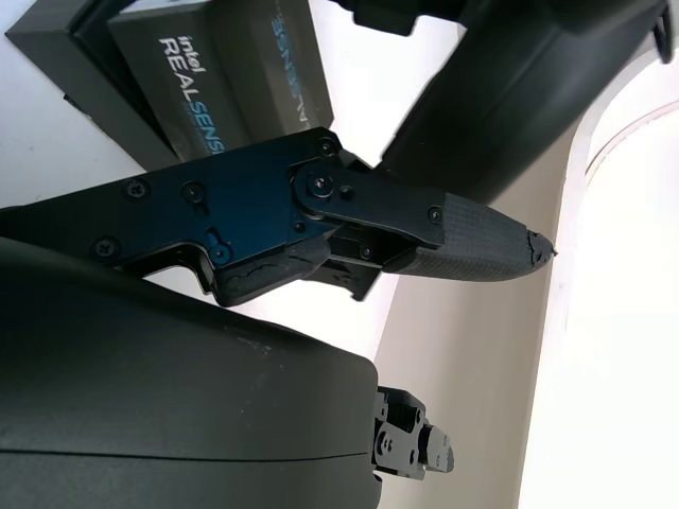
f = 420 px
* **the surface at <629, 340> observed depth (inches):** 22.6
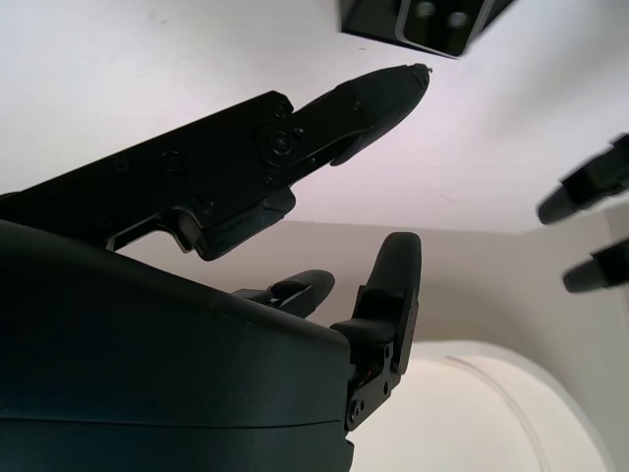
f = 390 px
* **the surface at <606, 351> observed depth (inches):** 33.1
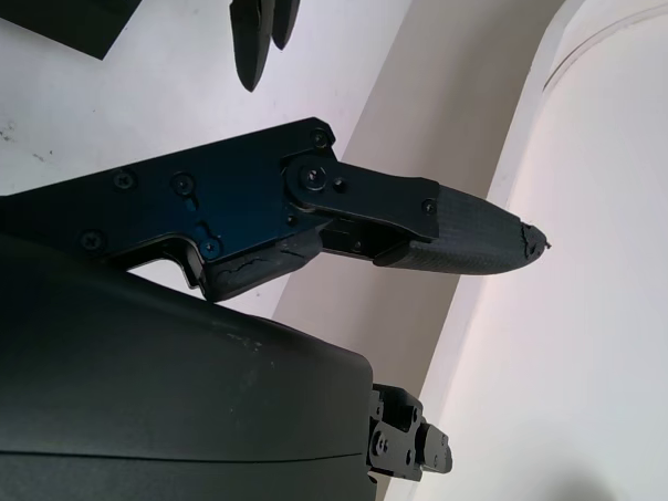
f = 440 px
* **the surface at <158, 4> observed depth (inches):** 12.6
